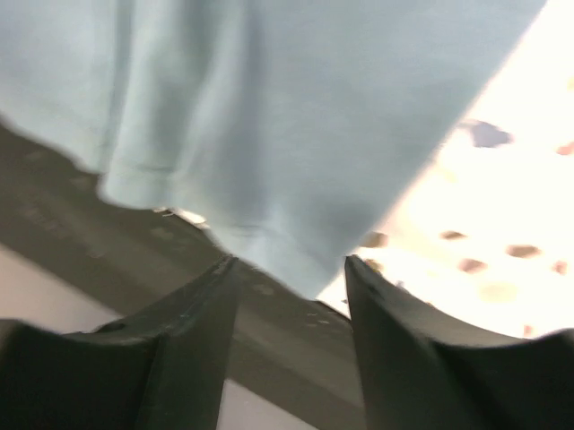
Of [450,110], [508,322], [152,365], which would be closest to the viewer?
[152,365]

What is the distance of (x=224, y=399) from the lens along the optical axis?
0.280 metres

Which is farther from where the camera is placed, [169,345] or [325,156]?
[325,156]

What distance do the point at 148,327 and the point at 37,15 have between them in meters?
0.164

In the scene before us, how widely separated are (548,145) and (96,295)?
0.899ft

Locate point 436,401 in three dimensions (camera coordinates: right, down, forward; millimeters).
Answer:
(25, 31, 61)

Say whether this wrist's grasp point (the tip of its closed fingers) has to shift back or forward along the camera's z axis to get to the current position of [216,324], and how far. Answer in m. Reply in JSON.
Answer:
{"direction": "back", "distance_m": 0.041}

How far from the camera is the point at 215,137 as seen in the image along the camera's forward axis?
0.541 ft

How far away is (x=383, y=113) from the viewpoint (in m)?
0.144

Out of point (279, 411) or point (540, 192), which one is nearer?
point (540, 192)

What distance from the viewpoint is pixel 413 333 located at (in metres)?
0.069

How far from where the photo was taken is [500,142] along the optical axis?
14.0 centimetres

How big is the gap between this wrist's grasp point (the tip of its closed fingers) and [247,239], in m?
0.042

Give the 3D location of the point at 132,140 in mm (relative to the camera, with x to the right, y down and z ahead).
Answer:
(-79, -39, 170)

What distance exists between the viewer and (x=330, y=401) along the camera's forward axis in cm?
25.0

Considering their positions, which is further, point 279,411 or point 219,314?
point 279,411

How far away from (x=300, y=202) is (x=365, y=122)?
0.163 ft

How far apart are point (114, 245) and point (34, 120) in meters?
0.081

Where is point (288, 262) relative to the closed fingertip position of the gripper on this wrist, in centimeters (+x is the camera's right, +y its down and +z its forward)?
(-0.2, 0.4, 4.2)

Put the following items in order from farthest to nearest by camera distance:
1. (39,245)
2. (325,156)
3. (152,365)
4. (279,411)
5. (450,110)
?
(279,411) > (39,245) > (325,156) > (450,110) > (152,365)

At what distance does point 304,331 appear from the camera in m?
0.221

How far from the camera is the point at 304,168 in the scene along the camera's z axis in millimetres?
166

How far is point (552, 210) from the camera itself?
0.149 m

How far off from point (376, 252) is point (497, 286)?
0.204 feet

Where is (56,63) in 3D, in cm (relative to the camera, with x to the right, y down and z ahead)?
(-11.3, -7.5, 16.6)

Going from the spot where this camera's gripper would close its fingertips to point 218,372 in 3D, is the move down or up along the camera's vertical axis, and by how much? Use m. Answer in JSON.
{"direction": "down", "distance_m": 0.031}

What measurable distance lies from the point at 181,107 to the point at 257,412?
0.782ft
